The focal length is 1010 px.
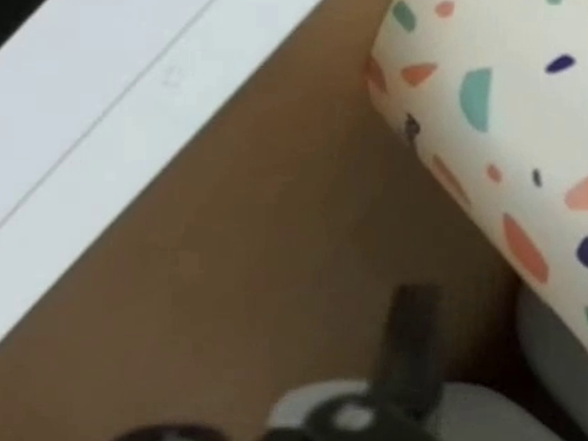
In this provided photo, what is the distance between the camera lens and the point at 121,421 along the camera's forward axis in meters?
0.259

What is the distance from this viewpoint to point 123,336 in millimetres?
237

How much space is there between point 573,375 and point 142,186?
0.678 feet

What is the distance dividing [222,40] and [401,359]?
0.097 metres

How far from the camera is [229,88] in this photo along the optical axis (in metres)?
0.206

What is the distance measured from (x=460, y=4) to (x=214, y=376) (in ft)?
0.410

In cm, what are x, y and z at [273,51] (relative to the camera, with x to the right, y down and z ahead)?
(-0.4, -3.3, 20.5)

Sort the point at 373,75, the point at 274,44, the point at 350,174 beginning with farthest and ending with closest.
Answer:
the point at 350,174 → the point at 373,75 → the point at 274,44

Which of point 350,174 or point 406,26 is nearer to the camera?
point 406,26

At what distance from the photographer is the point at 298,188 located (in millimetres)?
242

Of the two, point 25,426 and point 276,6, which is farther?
point 25,426

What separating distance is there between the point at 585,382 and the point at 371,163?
0.147m

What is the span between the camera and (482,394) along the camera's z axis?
1.207 feet

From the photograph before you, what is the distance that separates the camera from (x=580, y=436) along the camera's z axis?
37.0 cm

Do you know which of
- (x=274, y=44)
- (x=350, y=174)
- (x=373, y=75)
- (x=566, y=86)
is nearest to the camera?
(x=566, y=86)

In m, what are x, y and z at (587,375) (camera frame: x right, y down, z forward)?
(0.104, 0.056, 0.350)

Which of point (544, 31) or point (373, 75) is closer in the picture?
point (544, 31)

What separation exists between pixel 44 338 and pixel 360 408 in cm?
11.4

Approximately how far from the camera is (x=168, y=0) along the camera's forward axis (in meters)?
0.216

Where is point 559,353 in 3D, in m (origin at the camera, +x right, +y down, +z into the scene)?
(0.097, 0.049, 0.361)

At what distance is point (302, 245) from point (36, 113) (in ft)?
0.235

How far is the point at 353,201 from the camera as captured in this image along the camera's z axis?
0.261 m

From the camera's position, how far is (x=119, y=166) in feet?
0.693
